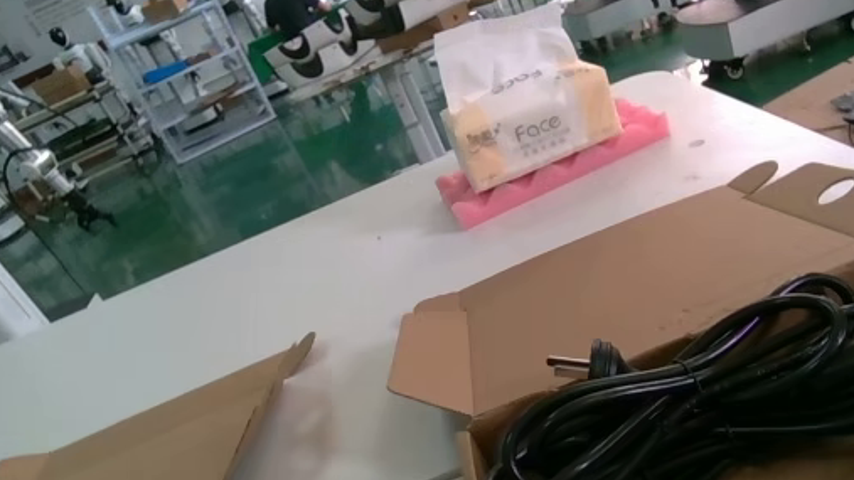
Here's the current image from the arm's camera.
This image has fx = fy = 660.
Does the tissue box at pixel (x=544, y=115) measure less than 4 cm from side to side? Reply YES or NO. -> NO.
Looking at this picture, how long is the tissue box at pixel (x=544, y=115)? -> 16.1 cm.
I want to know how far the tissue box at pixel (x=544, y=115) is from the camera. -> 62.6 cm.
